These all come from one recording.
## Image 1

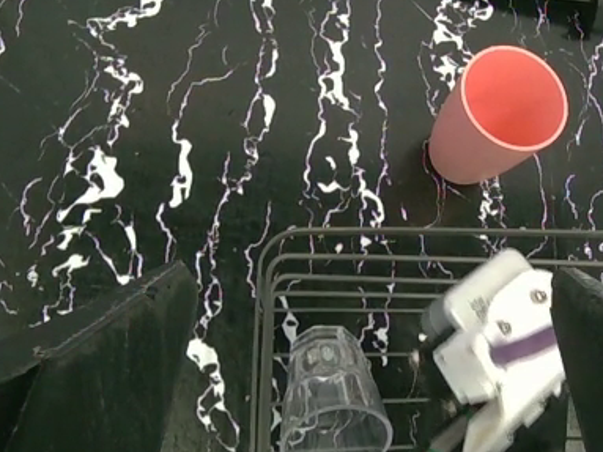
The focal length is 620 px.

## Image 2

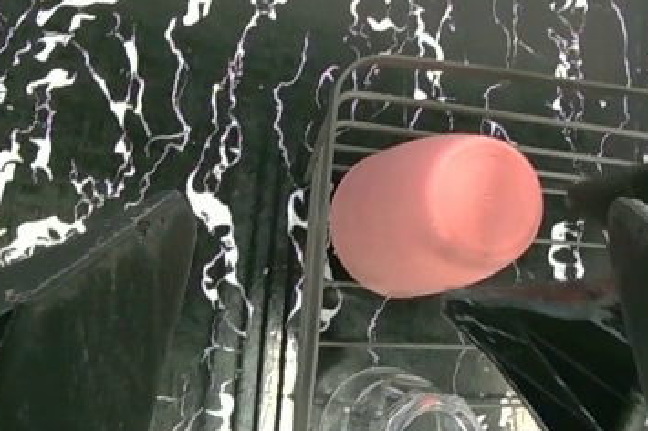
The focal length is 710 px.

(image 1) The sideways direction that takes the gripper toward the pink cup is right.
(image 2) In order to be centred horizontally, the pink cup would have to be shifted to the left.
